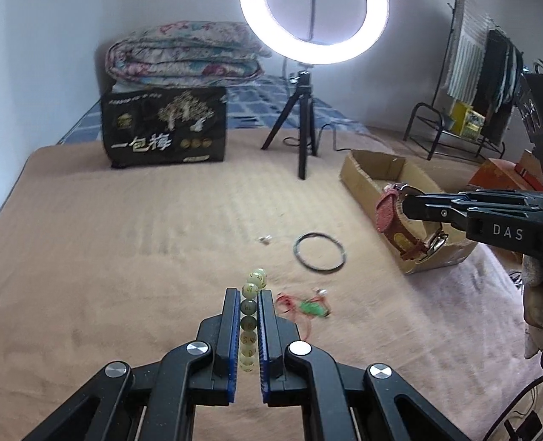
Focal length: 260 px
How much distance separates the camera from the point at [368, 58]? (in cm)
Roughly 163.1 cm from the viewpoint.
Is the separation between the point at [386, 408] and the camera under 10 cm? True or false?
true
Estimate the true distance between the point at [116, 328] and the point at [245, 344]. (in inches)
Around 7.2 in, point to point.
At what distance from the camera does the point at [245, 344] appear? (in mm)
It's roughly 117 mm from the lens.
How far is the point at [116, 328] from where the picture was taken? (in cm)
Close to 21.7 cm.
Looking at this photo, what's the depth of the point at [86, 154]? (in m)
That's 0.459 m.
